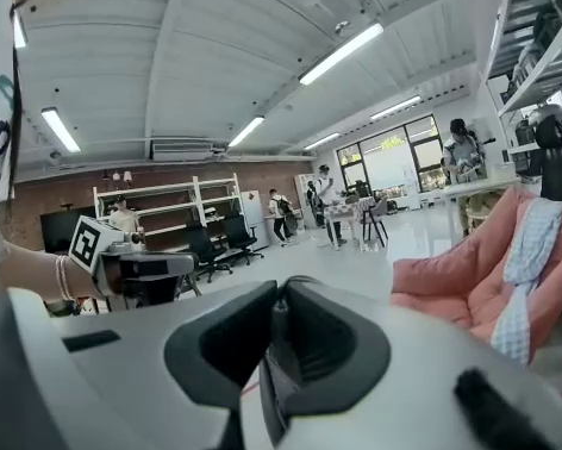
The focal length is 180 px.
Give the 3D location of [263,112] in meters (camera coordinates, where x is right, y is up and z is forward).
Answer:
(-0.327, 2.063, 2.902)

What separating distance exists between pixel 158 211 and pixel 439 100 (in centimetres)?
742.5

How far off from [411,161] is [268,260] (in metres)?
4.597

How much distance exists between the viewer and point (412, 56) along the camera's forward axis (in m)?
1.768

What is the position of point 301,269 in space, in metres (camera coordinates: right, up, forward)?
(0.329, -0.716, 2.881)

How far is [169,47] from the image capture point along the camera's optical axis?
1.166m

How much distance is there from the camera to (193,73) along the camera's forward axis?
5.545 feet

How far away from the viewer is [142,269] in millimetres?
209

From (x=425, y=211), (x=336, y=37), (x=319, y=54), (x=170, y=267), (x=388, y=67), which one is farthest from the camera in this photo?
(x=425, y=211)

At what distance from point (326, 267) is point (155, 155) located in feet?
13.212

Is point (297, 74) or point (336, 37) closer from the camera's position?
point (336, 37)

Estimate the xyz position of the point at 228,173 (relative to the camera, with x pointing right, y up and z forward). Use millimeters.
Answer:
(-1474, 1402, 4709)

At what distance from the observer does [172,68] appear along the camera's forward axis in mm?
1487

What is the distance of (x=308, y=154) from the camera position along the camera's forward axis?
5.211 metres

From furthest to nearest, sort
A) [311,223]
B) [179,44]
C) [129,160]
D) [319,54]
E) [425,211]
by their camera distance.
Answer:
[311,223]
[425,211]
[129,160]
[319,54]
[179,44]

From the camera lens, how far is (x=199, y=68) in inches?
64.40

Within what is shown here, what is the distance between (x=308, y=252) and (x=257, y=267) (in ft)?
3.397

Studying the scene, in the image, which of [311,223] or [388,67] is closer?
[388,67]

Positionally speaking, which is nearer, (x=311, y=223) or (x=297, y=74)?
(x=297, y=74)

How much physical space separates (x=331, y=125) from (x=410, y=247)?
3.338 m

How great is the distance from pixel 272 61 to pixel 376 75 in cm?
203.4

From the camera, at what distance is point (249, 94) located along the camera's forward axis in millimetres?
2479

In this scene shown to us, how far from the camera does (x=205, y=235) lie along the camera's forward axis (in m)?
3.519
